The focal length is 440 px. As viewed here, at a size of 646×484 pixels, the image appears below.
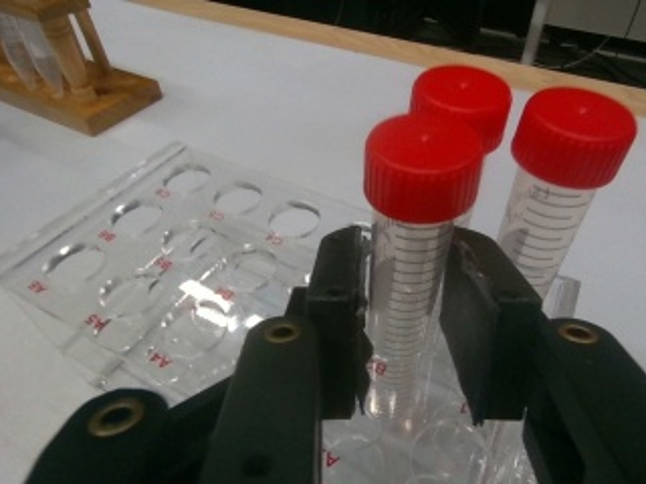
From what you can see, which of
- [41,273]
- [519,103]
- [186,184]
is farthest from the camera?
[519,103]

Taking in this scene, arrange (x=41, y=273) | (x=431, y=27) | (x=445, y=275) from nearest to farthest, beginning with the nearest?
(x=445, y=275) < (x=41, y=273) < (x=431, y=27)

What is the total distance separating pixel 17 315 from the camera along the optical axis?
217 mm

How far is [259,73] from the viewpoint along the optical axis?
38.7 centimetres

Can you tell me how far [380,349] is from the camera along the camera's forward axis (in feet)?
0.305

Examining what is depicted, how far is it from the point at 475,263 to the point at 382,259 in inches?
0.67

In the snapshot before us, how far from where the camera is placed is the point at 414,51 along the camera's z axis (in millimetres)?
454

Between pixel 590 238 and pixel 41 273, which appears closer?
pixel 41 273

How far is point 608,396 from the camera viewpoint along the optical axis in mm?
53

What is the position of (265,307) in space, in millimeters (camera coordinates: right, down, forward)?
(-16, 18, 123)

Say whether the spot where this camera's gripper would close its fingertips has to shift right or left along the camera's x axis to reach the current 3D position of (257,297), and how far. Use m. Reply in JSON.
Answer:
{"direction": "left", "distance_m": 0.037}

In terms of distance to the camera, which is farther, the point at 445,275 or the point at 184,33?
the point at 184,33

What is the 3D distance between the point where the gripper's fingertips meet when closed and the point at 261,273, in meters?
0.042

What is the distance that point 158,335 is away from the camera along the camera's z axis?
0.391 ft

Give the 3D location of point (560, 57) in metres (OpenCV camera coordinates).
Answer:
(0.977, -0.762, 1.718)

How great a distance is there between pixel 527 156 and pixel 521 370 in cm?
4.0

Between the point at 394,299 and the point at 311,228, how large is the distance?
0.067 m

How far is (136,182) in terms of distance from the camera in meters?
0.163

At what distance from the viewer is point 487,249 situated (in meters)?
0.082

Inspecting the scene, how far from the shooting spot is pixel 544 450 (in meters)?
0.065

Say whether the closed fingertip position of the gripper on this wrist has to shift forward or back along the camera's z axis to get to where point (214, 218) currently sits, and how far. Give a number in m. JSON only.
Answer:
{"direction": "forward", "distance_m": 0.039}

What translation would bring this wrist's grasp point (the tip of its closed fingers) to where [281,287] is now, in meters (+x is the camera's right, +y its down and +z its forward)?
(-0.030, 0.007, 0.016)

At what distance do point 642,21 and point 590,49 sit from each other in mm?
521

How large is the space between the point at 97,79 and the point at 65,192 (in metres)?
0.125

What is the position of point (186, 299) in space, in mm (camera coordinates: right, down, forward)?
(-38, 16, 127)
